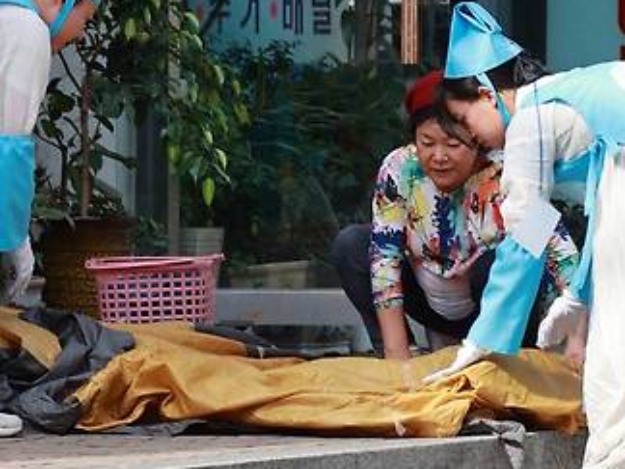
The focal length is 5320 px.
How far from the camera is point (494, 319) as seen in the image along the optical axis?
1526cm

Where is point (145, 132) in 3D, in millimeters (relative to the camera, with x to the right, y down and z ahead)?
(-685, -420, 21844)

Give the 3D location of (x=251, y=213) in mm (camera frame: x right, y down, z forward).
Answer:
(-259, -91, 22703)

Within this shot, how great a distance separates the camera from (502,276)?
599 inches

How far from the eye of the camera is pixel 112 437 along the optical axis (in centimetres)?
1551

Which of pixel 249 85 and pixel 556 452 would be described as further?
pixel 249 85

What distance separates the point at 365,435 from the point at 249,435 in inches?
15.8

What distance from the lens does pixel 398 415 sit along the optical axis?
15361 mm

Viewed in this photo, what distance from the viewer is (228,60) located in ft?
74.1

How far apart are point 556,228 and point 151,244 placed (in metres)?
5.80

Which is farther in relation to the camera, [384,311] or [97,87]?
[97,87]

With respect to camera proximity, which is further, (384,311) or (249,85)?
(249,85)

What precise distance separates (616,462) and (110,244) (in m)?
4.86

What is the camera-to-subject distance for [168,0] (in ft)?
68.1

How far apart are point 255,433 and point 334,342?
3.34 meters

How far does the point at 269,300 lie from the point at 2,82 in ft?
20.2

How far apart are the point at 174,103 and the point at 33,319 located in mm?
3435

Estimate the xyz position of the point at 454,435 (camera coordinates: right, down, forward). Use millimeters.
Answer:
(410, 580, 15390)

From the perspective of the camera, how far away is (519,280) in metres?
15.2

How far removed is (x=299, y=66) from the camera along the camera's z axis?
22.9 m

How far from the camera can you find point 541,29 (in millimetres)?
24707
